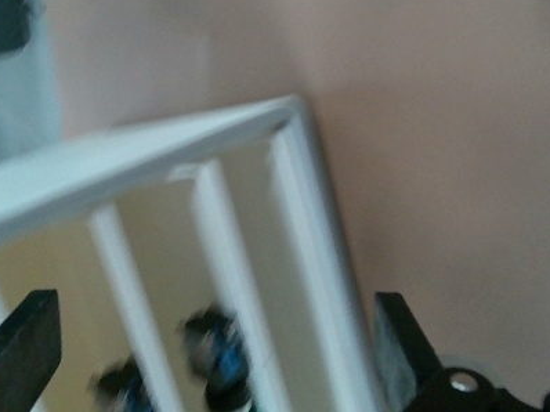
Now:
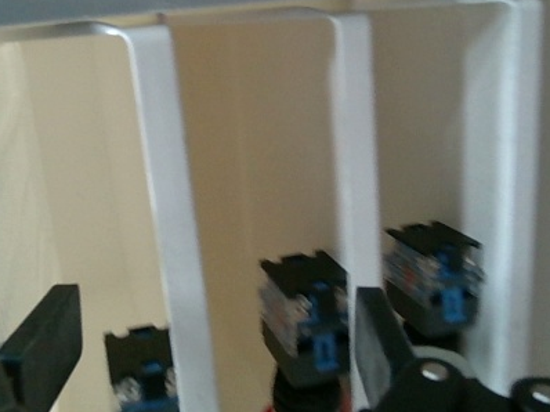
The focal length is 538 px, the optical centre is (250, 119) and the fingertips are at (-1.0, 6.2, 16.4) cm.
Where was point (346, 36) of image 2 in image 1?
[99, 224]
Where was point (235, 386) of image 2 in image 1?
out of view
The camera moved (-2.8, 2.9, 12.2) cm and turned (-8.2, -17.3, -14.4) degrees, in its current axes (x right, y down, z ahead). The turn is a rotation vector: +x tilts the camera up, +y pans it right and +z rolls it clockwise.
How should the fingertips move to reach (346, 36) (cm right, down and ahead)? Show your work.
Same point in image 1: (99, 224)
Lens distortion: small
With the camera's turn undone = (99, 224) rotated by (8.2, 17.3, 14.4) degrees = (254, 125)
Parallax in x = 254 - 346 = -92 px
Pixels from centre = 254 - 250 = 4 px
Depth = (focal length * move right - pixels from centre * move ahead) / parallax = (538 * (-2.8) - 4 * 12.2) / (-92) = (-1506.4 - 48.8) / (-92) = -1555.2 / (-92) = 16.9 cm
Right of the camera = (x - centre x) * depth / focal length = (346 - 250) * 16.9 / 538 = 3.0 cm
Down from the camera = (y - centre y) * depth / focal length = (36 - 119) * 16.9 / 538 = -2.6 cm
Offset = (right, down, depth) - fingertips = (3.0, -2.6, 16.9) - (-1.0, 6.2, 16.4) = (4.0, -8.8, 0.5) cm
Between the fingers? no
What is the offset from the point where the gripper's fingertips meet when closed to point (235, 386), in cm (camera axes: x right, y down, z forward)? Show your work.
Same point in image 1: out of view, so can't triangulate
Depth by eye ~ 23.7 cm
Right of the camera = (x - centre x) * depth / focal length = (235 - 250) * 23.7 / 538 = -0.7 cm
Down from the camera = (y - centre y) * depth / focal length = (386 - 119) * 23.7 / 538 = 11.8 cm
Offset = (right, down, depth) - fingertips = (-0.7, 11.8, 23.7) - (-1.0, 6.2, 16.4) = (0.3, 5.6, 7.3) cm
Between the fingers? no
